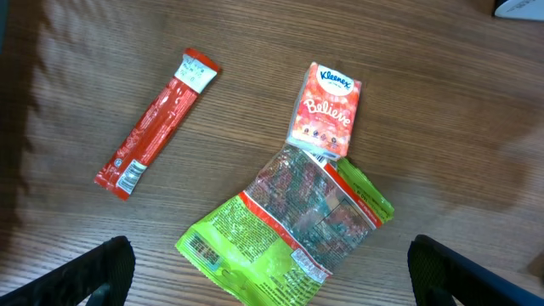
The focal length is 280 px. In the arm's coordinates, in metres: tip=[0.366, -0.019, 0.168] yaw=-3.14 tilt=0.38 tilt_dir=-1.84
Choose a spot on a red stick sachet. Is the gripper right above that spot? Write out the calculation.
Red stick sachet: pixel (120, 174)
Where the gripper would land: (252, 171)
Gap right in the picture ~ -0.121 m
Gap up in the picture ~ -0.002 m
Picture right, in the arm's axes = (cos(yaw), sin(yaw)) = (cos(-3.14), sin(-3.14)) = (-1.000, -0.002)
Picture up, in the arm's axes = (-sin(yaw), cos(yaw)) = (0.002, -1.000)
Move = gap right * picture right + gap up * picture up = -0.121 * (-1.000, -0.002) + (-0.002) * (0.002, -1.000) = (0.121, 0.002) m
Goal = tip + move = (0.366, -0.019) + (0.121, 0.002) = (0.487, -0.017) m
Length of the move = sqrt(0.121**2 + 0.002**2) = 0.121 m
Lined up (within 0.02 m)? 0.121 >= 0.02, so no
